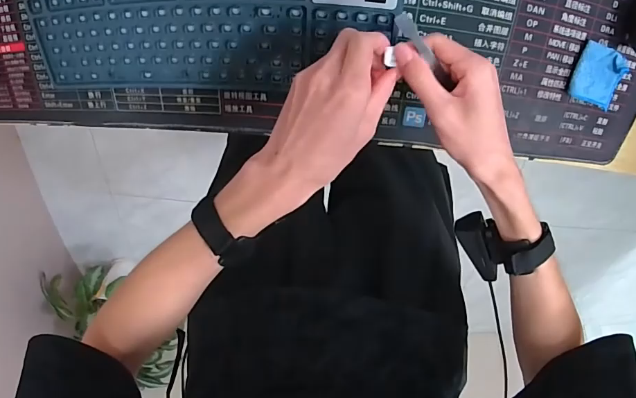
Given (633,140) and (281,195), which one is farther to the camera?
(633,140)

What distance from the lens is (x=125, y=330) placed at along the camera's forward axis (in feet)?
1.060

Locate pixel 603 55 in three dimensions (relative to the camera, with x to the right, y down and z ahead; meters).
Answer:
(0.319, -0.157, 0.374)

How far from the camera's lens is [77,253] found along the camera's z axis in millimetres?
2018

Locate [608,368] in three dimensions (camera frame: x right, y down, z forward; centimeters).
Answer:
(24.9, 14.7, 28.0)

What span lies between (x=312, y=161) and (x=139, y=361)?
9.36 inches

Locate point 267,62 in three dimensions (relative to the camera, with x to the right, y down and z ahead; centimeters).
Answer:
(-5.1, -13.7, 41.2)

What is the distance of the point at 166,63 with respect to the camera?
41.5 cm

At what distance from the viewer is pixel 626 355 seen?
282mm

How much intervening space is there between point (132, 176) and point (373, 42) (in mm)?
1525

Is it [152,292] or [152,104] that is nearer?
[152,292]

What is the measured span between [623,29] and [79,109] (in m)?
0.656

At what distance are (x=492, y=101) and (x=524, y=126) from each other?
19.1 centimetres

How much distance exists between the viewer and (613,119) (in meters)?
0.433

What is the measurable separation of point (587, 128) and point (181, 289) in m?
0.492

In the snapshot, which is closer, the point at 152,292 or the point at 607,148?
the point at 152,292

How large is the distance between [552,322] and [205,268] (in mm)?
318

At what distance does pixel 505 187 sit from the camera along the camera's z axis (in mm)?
323

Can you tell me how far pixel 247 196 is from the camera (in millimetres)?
329

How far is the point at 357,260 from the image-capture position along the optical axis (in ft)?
1.689

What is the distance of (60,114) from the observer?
1.572ft
